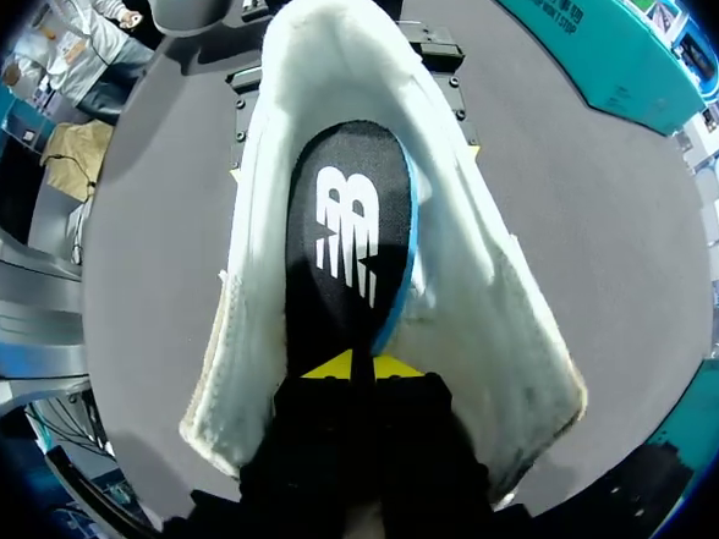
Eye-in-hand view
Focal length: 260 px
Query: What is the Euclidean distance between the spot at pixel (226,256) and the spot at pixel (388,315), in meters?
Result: about 0.119 metres
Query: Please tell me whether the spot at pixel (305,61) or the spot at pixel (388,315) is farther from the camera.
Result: the spot at pixel (388,315)
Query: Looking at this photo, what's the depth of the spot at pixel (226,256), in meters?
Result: about 0.161 metres
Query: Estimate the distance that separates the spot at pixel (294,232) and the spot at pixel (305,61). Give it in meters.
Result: about 0.069 metres
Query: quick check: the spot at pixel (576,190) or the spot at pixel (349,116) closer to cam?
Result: the spot at pixel (349,116)
